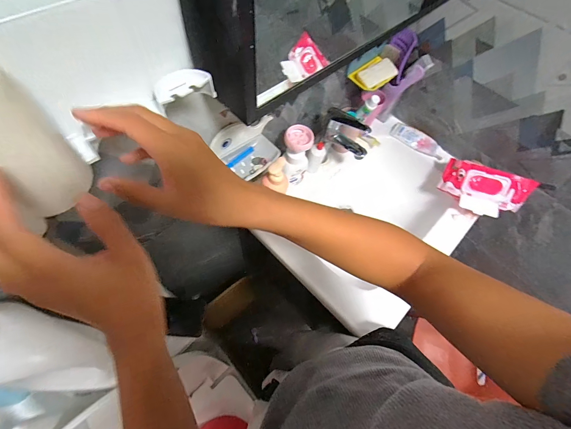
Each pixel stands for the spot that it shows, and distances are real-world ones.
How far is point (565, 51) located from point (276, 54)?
2.656 ft

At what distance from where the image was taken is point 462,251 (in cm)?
96.5

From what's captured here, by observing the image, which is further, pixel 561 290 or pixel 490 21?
pixel 561 290

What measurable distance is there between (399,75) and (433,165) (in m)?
0.27

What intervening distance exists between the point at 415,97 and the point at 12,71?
84.6 cm

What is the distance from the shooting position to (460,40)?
0.64 metres

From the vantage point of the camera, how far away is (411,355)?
464mm

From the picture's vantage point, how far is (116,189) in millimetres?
227

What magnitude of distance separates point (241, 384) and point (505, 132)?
0.98 meters

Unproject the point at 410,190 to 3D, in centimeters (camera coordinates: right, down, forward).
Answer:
(37.3, -7.3, 83.4)

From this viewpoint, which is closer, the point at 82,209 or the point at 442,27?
the point at 82,209

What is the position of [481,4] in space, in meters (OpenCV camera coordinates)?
(0.399, -0.428, 0.570)

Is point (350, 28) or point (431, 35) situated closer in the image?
point (431, 35)

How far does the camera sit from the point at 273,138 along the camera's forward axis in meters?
0.65

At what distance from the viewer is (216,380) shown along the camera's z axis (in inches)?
31.82

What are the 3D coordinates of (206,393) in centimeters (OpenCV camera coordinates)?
(-22.3, 50.6, 79.0)

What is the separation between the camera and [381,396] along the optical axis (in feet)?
1.02

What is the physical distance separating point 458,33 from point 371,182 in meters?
0.40

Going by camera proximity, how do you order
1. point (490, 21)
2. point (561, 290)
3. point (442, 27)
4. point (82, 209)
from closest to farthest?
point (82, 209), point (490, 21), point (442, 27), point (561, 290)

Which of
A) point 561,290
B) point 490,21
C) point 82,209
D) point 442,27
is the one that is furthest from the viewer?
point 561,290

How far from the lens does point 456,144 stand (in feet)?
2.59

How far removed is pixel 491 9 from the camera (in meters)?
0.56

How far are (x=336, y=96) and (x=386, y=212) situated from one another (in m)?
0.38
